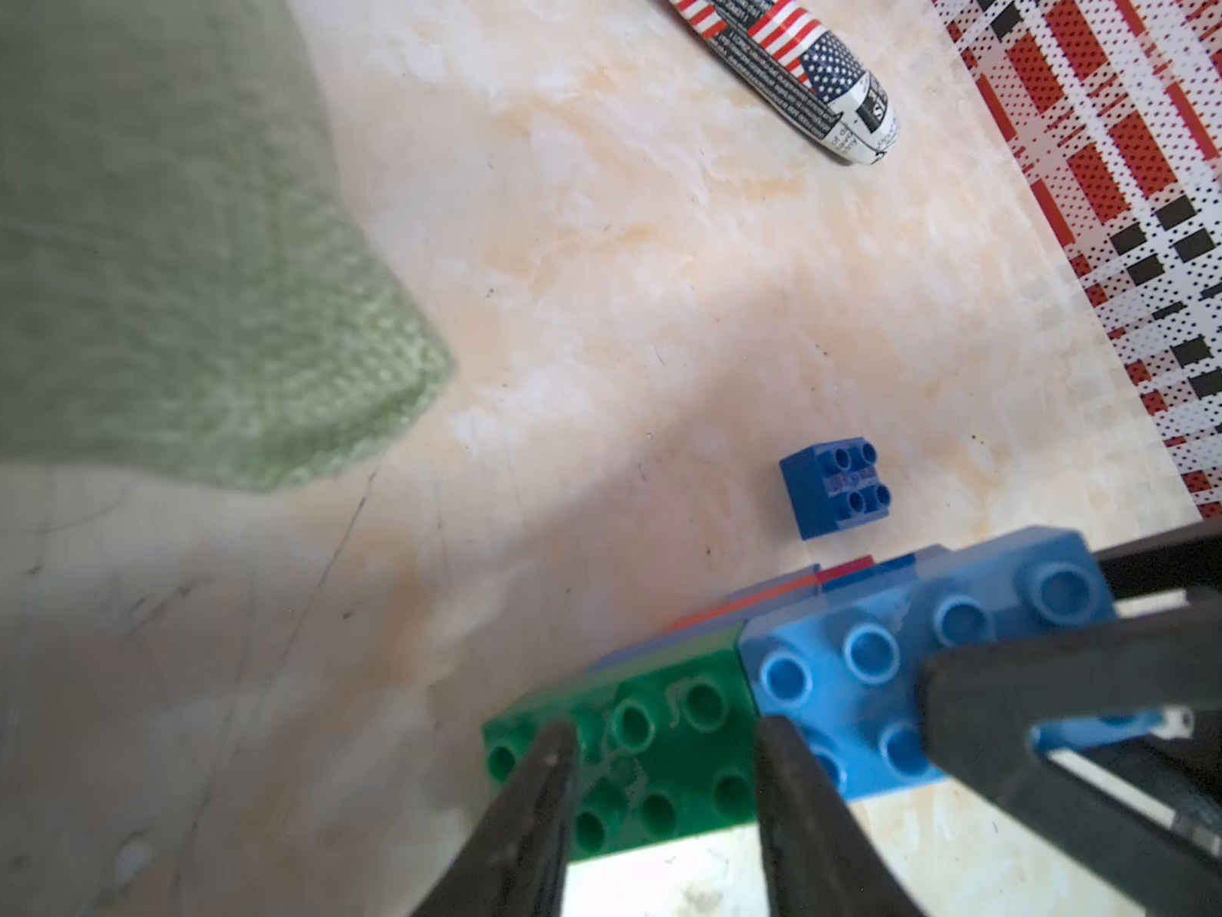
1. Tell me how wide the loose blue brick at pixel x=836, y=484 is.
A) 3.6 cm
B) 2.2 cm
A
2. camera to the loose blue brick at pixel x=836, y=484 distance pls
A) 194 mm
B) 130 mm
A
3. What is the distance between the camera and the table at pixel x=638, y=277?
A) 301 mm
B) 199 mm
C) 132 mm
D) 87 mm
B
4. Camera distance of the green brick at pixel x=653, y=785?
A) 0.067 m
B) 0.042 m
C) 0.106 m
C
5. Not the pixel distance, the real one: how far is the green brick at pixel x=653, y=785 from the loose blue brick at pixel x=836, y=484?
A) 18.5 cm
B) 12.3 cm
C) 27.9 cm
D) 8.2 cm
B
